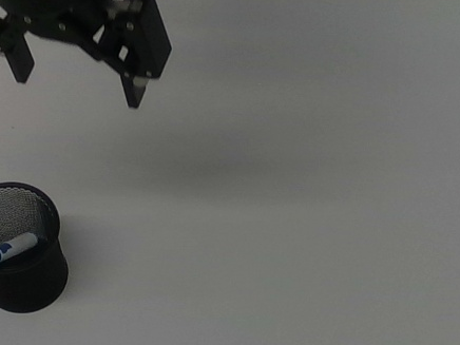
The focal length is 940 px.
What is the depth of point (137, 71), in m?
0.668
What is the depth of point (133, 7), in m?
0.615
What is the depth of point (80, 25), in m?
0.634
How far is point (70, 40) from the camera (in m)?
0.643
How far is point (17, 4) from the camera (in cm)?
59.2
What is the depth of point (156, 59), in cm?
65.8
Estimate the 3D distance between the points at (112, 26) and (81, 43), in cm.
2.9
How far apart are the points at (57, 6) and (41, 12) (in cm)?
1.1
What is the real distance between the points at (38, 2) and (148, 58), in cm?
8.6
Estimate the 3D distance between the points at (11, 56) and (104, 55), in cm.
9.1
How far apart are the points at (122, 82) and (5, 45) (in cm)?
9.0
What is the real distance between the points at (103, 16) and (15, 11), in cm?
5.9
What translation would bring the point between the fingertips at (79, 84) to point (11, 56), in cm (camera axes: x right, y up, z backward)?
-4.7, 1.6, 2.4
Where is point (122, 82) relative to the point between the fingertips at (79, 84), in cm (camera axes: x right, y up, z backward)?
3.7, -0.7, 4.2
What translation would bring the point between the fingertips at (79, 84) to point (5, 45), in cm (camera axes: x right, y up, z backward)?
-4.8, 2.0, 3.7
